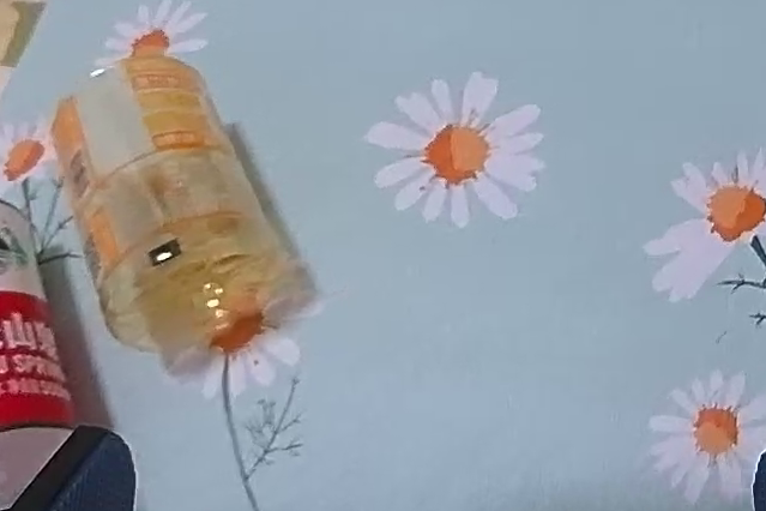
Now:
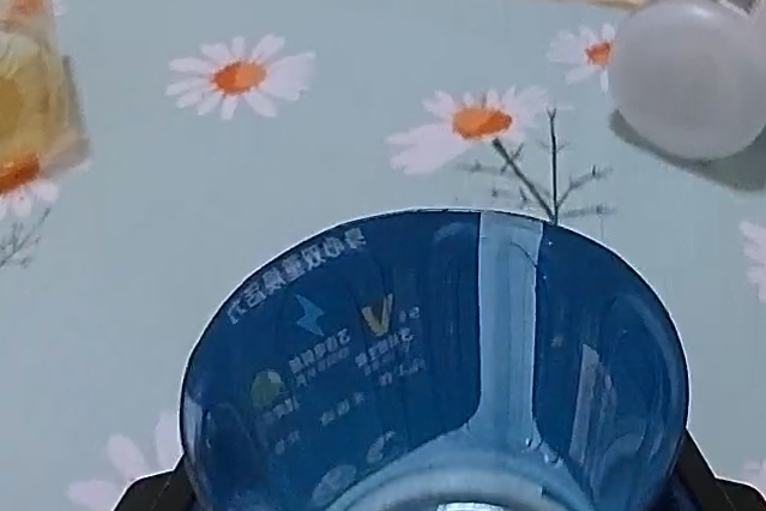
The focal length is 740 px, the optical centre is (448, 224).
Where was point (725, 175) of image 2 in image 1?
out of view
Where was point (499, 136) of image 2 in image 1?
[757, 231]
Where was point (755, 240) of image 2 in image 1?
out of view
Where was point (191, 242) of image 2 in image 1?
[468, 414]
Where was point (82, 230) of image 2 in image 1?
[343, 404]
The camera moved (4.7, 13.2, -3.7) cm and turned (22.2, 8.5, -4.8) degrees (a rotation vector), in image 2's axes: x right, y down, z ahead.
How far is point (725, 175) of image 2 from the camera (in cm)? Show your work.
Same point in image 1: out of view, so can't triangulate
Depth ≈ 25.6 cm
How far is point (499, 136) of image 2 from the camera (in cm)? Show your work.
Same point in image 1: (757, 231)
Lens distortion: too large to triangulate
Depth ≈ 26.4 cm
